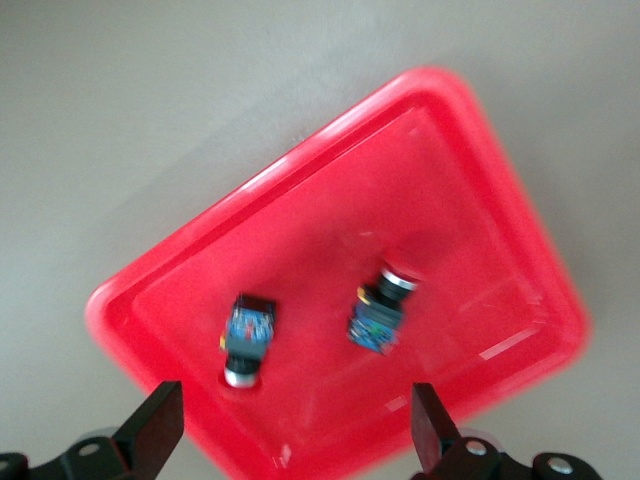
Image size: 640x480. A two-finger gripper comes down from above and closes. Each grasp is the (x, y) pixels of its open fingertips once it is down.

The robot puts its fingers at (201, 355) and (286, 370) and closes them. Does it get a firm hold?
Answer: Yes

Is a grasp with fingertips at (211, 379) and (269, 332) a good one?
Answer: No

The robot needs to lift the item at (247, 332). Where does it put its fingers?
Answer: [[212, 340], [275, 356]]

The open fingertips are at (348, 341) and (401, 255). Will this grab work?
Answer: Yes

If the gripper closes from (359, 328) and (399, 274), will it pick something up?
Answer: No

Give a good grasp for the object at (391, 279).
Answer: [[347, 288], [409, 315]]

